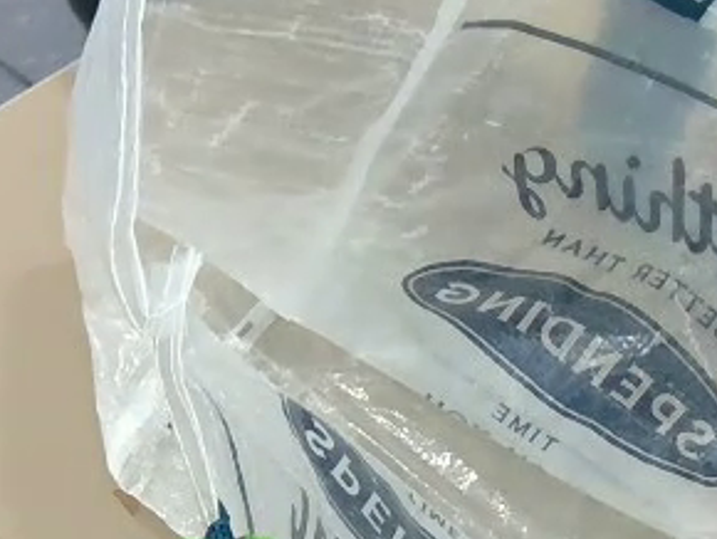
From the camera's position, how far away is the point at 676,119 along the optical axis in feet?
0.90

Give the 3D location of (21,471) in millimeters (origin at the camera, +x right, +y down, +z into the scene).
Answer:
(-141, 84, 351)

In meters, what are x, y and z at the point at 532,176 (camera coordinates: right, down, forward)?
(0.059, -0.032, 0.298)

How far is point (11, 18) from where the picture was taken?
4.900 ft

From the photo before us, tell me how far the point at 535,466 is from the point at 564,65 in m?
0.19

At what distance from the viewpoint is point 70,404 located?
0.37m

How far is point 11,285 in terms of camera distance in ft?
1.24

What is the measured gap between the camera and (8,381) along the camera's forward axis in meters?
0.36

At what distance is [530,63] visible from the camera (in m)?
0.27

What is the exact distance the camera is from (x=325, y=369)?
0.38 m

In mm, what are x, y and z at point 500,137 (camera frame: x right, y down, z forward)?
(47, -43, 289)

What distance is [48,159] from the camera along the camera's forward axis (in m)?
0.40

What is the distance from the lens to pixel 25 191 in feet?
1.30
